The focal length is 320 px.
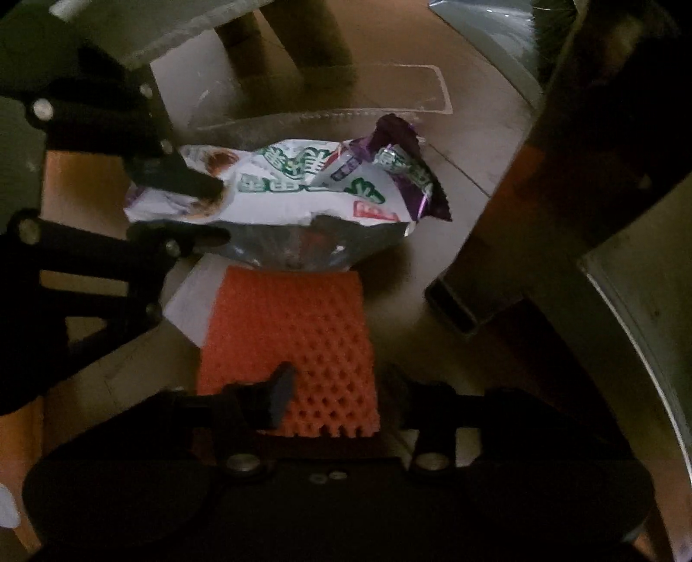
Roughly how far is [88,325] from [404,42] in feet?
1.151

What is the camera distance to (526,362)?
14.4cm

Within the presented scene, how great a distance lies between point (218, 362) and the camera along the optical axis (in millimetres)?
127

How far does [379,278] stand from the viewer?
0.533 ft

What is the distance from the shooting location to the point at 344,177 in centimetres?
11.9

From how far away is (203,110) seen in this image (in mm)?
216

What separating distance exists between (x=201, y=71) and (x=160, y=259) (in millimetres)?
266

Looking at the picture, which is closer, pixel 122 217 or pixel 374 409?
pixel 374 409

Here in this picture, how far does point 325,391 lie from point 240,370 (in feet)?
0.118

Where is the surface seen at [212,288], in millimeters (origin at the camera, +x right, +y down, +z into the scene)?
(-71, -2, 166)

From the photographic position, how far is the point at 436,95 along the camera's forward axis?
0.202 m

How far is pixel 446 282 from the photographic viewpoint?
0.146 meters

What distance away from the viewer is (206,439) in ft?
0.442

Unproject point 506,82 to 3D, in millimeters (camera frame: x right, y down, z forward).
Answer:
(138, -178, 205)

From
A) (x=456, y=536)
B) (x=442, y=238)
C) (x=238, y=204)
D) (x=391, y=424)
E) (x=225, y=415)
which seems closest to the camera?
(x=456, y=536)

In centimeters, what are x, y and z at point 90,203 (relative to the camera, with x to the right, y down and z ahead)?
(-21.8, -7.6, 20.6)

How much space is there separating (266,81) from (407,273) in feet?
0.649

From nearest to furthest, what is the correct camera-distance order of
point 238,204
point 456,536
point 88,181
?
point 456,536 < point 238,204 < point 88,181

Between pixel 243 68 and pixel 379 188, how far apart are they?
223 mm

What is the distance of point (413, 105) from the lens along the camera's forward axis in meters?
0.199

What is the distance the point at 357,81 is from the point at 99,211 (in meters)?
0.231

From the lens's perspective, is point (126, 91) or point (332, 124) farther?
point (332, 124)
